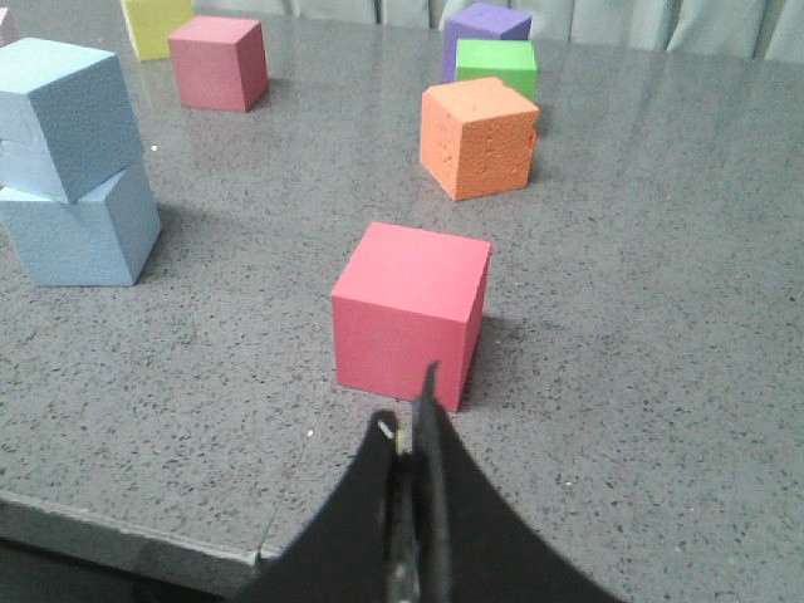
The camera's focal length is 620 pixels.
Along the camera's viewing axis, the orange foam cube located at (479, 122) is 41 cm out.
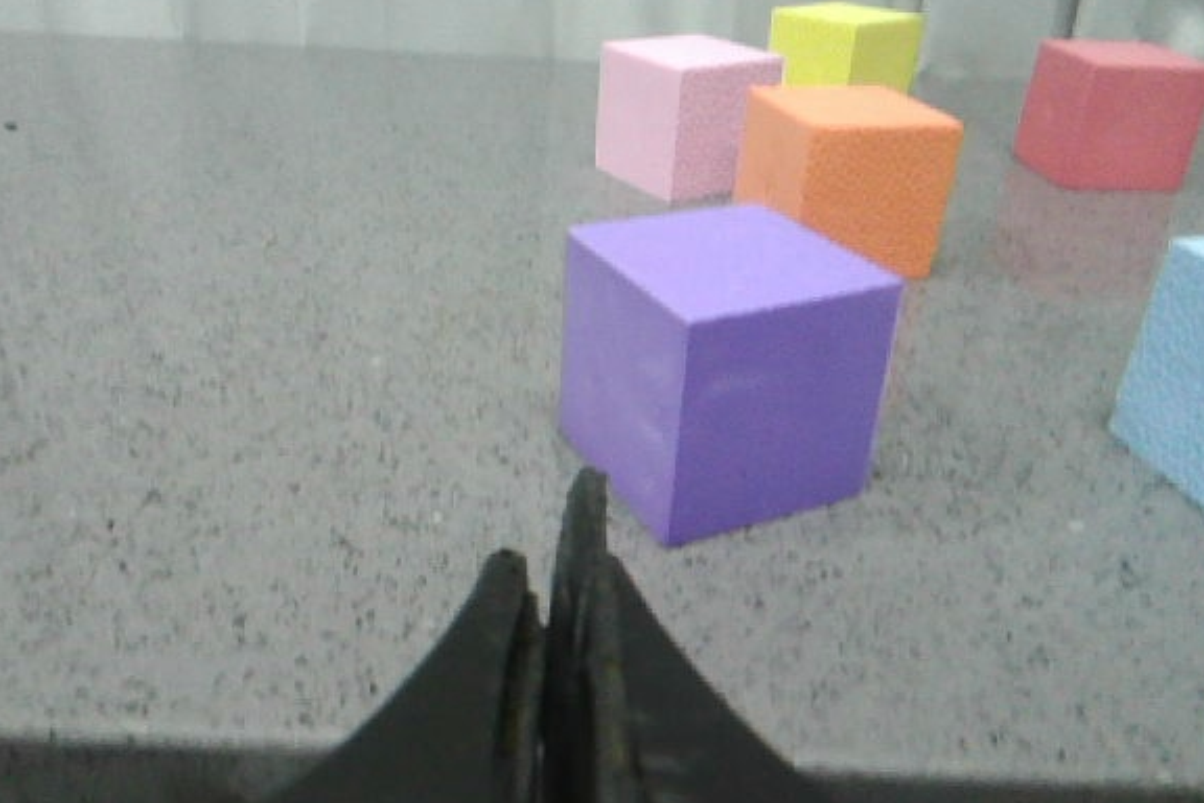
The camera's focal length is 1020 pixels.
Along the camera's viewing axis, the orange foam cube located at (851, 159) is 37 cm out.
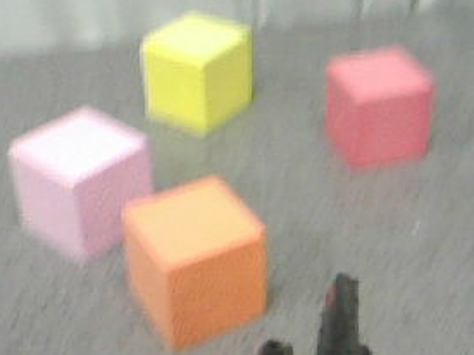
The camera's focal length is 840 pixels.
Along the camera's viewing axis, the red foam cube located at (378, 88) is 60 cm out.
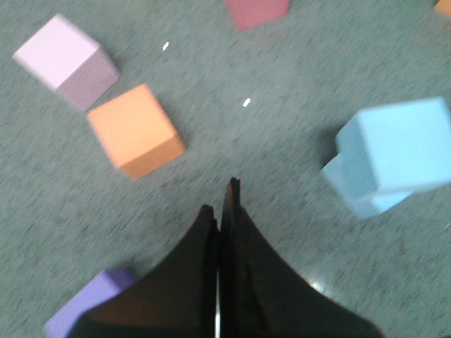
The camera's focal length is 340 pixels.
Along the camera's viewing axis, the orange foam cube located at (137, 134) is 31 cm out.
